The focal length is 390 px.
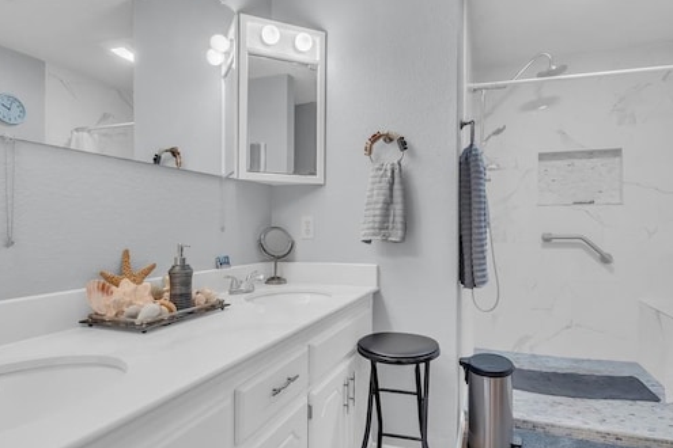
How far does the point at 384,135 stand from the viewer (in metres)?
1.86

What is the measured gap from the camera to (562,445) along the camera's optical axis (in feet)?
6.24

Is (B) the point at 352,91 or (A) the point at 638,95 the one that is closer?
(B) the point at 352,91

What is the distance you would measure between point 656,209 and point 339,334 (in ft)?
9.52

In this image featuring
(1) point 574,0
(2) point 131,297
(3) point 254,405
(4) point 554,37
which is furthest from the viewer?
(4) point 554,37

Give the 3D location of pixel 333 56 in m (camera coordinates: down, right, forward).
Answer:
(-0.85, -0.01, 2.02)

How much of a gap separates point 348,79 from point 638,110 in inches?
97.6

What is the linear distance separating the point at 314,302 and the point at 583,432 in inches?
62.9

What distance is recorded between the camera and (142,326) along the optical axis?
41.2 inches

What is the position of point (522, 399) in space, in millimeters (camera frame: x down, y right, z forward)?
(1070, 1134, 2332)

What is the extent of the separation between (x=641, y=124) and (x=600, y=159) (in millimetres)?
367

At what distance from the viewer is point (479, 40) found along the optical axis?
9.95 feet

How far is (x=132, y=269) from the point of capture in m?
1.34

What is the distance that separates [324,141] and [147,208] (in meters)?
0.93

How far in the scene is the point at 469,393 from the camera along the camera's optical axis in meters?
1.92

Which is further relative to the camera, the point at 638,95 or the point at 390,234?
the point at 638,95

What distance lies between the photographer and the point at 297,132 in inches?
77.9

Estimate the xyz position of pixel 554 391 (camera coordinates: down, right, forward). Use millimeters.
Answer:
(1070, 1389, 2438)

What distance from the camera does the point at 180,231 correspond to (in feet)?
5.07

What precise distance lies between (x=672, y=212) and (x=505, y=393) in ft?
7.30

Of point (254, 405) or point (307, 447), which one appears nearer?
point (254, 405)

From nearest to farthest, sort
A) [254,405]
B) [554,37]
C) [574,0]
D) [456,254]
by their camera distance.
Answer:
1. [254,405]
2. [456,254]
3. [574,0]
4. [554,37]

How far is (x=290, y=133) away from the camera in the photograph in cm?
197
